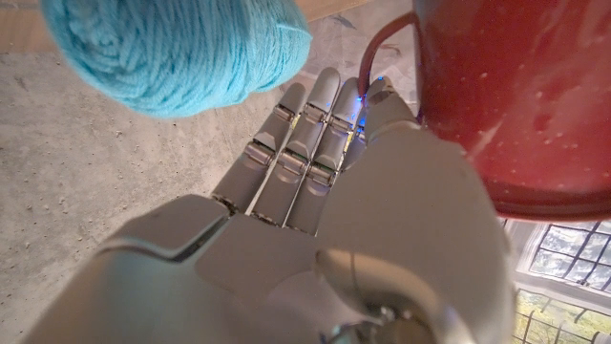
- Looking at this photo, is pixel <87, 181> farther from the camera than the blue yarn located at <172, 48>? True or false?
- True
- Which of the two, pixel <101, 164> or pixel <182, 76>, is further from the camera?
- Pixel <101, 164>
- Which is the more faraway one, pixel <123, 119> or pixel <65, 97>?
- Pixel <123, 119>
